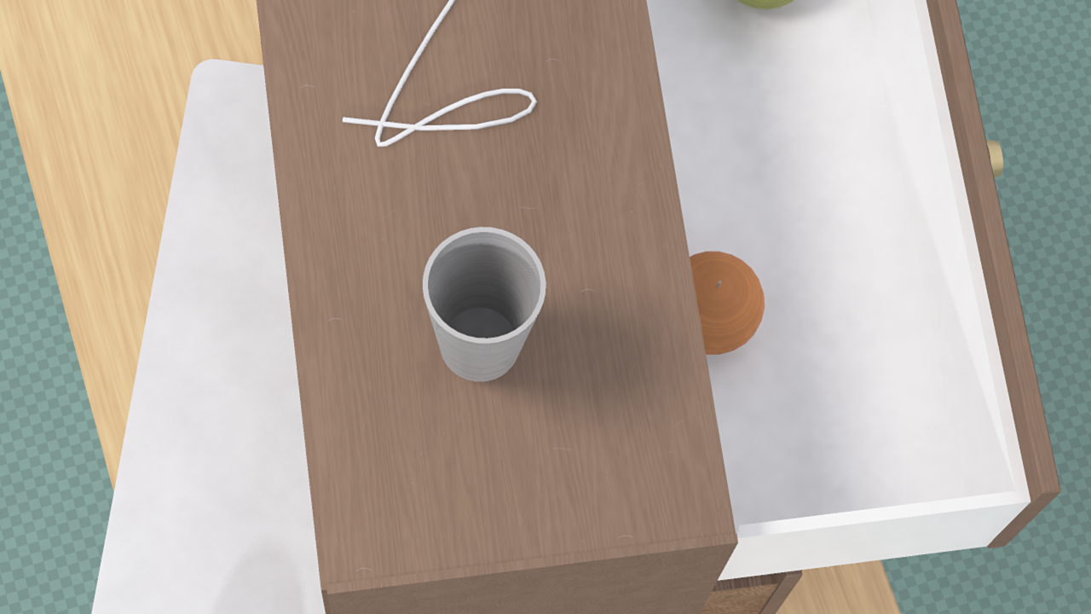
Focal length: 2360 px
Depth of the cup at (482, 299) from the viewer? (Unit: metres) roughly 1.45 meters
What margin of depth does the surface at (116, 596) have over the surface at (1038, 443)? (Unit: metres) roughly 0.26 meters
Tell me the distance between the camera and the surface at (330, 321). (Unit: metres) roughly 1.46 meters
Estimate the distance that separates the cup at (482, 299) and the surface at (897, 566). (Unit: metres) roughly 1.36 meters
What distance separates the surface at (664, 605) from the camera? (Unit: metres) roughly 1.58 meters
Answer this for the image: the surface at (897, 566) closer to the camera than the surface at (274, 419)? nope
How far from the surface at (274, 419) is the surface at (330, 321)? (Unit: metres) roughly 0.33 meters
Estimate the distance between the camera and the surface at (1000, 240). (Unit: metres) roughly 1.51 meters
